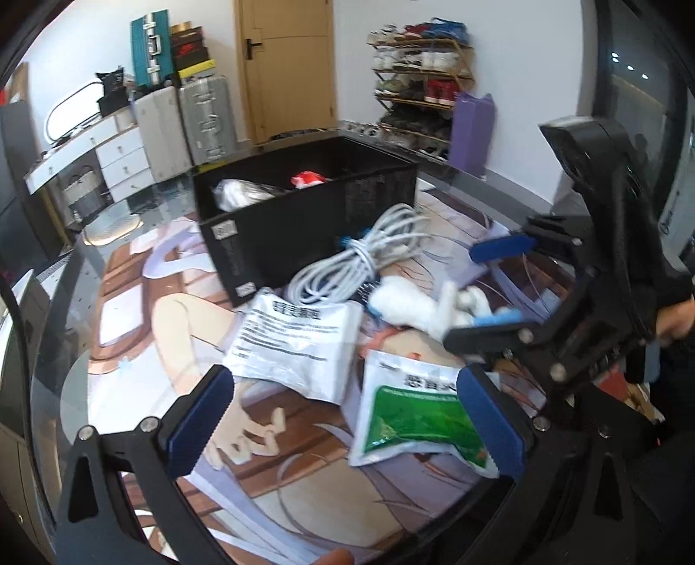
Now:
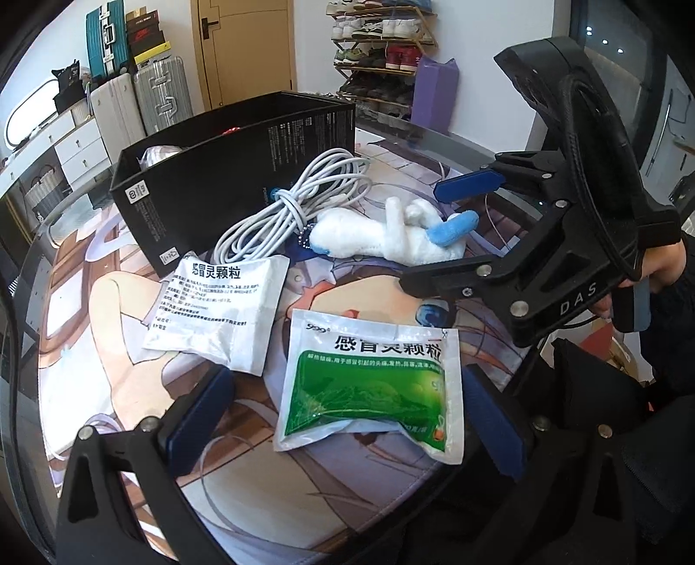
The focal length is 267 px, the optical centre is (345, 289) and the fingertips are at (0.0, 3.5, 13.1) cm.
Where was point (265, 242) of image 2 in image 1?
[340, 287]
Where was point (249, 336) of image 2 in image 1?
[330, 371]
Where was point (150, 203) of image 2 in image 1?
[235, 241]
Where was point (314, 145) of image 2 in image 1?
[383, 200]
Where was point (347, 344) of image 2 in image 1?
[414, 382]
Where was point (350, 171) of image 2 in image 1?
[412, 225]
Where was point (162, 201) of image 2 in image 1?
[245, 239]
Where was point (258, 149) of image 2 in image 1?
[335, 201]
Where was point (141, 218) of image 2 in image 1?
[224, 253]
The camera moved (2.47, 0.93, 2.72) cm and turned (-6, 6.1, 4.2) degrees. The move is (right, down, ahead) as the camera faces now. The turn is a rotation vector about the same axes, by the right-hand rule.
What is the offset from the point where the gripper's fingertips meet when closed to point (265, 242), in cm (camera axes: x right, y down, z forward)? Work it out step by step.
Same point in image 1: (340, 287)
Lens distortion: too large to triangulate
Depth: about 15.3 cm
Right of the camera: about -4.8 cm
Down from the camera: about -2.8 cm
Offset = (right, down, depth) - fingertips = (-4.8, -2.8, 15.3) - (0.0, 3.5, 13.1) = (-4.8, -6.3, 2.2) cm
Would the fingertips close on that exact spot? no
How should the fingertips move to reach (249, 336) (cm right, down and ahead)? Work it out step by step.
Same point in image 1: (330, 371)
Lens distortion: small
Corrected for the turn = (330, 371) rotated by (6, -6.1, -4.2) degrees = (307, 344)
Disparity in x = 307 - 249 = 58 px
Pixels from centre = 307 - 345 = -38 px
Depth = (focal length * move right - pixels from centre * move ahead) / disparity = (267 * 2.47 - (-38) * 2.72) / 58 = (659.49 - (-103.36)) / 58 = 762.85 / 58 = 13.2 cm
Right of the camera: about -5.0 cm
Down from the camera: about 2.5 cm
Offset = (right, down, depth) - fingertips = (-5.0, 2.5, 13.2) - (0.0, 3.5, 13.1) = (-5.0, -1.0, 0.1) cm
Would the fingertips close on that exact spot? maybe
